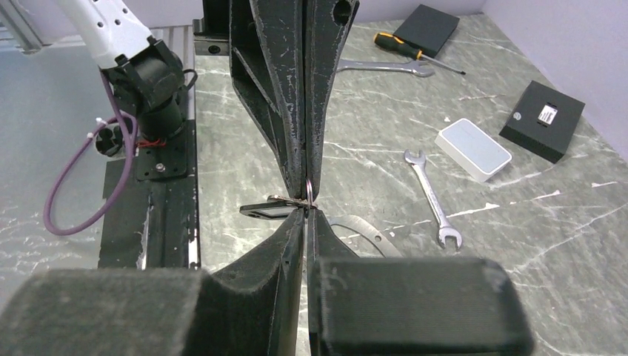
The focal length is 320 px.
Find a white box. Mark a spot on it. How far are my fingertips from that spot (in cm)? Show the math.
Where the fingertips would meet: at (307, 217), depth ≈ 14.9 cm
White box: at (469, 146), depth ≈ 51.5 cm
Ahead = object depth - fingertip depth = 51.5 - 14.9 = 36.6 cm
Right of the fingertips ≈ 24.7 cm
Down from the fingertips ≈ -6.7 cm
Straight-line distance = √(ahead² + right² + down²) = √(36.6² + 24.7² + (-6.7)²) = 44.7 cm
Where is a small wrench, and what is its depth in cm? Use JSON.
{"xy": [448, 231], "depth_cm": 44.5}
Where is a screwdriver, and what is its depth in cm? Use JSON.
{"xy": [389, 42], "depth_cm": 66.6}
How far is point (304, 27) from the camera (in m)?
0.125
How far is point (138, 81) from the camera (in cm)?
38.9
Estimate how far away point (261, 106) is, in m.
0.168
